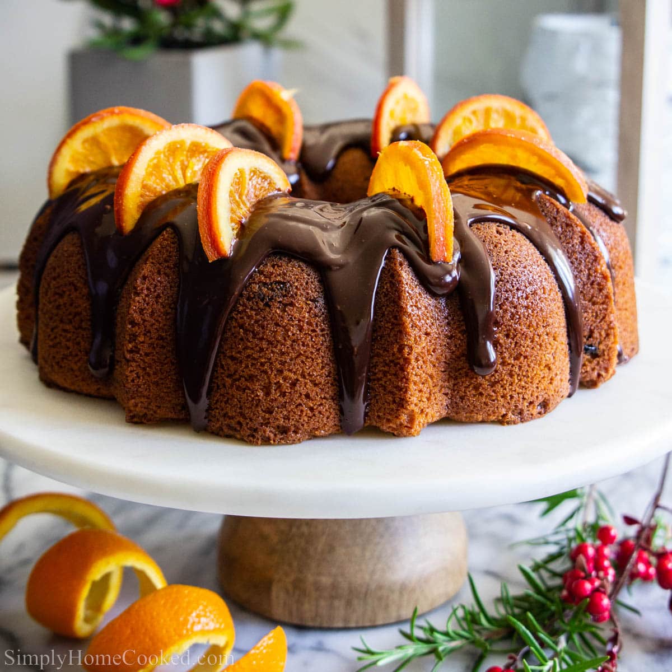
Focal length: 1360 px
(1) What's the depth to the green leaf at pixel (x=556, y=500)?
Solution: about 60.8 cm
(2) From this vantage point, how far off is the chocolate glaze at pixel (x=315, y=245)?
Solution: about 51.1 cm
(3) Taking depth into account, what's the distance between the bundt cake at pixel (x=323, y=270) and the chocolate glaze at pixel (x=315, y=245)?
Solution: about 1.0 cm
